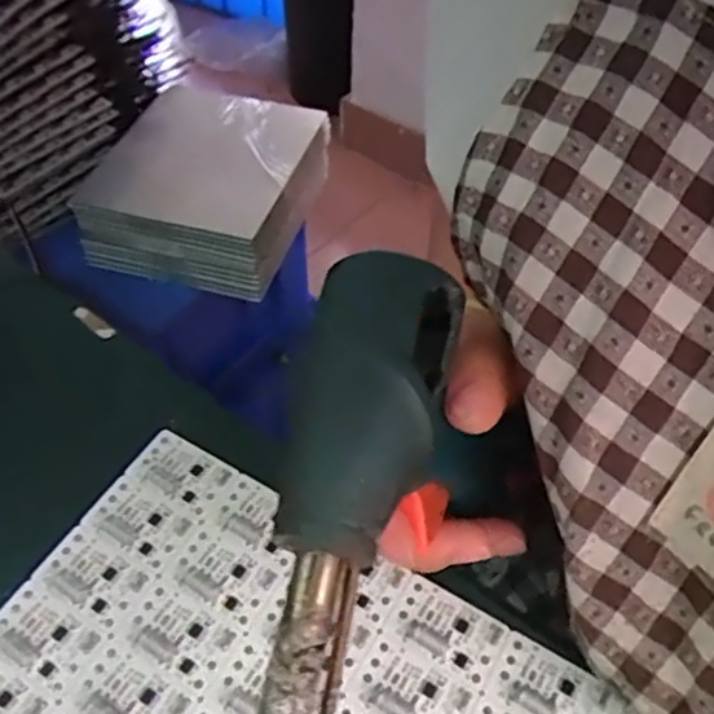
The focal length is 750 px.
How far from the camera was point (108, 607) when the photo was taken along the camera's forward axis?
0.879ft

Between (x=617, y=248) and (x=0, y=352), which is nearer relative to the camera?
(x=617, y=248)

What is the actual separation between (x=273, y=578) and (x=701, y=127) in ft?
0.663

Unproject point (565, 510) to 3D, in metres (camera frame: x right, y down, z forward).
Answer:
(0.062, 0.045, 0.222)

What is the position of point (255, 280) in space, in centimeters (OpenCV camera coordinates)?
(-11.0, -8.3, 81.0)

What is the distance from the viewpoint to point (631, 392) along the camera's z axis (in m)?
0.207

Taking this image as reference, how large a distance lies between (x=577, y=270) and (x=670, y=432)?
0.169 ft

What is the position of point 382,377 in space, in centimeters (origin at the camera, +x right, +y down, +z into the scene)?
(0.7, 0.5, 19.7)

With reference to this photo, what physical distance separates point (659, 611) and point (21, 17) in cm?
81.6

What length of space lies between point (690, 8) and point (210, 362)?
2.442 ft

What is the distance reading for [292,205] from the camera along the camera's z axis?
2.811 ft

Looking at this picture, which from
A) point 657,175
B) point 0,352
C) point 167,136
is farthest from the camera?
point 167,136

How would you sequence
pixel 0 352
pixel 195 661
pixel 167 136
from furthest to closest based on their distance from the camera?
pixel 167 136 > pixel 0 352 > pixel 195 661

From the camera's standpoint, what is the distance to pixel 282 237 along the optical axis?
83.1 cm

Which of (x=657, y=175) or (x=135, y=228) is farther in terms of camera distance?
(x=135, y=228)

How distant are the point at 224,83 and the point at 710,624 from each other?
1887 mm

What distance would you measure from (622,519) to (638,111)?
0.372 feet

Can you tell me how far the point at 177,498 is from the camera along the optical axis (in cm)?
29.4

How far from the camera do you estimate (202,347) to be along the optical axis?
0.864 metres

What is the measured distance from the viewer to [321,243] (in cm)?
176.3

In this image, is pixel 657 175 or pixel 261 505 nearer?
pixel 657 175

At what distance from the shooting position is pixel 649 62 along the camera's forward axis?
0.662 ft

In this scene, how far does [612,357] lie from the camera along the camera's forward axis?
0.205 meters
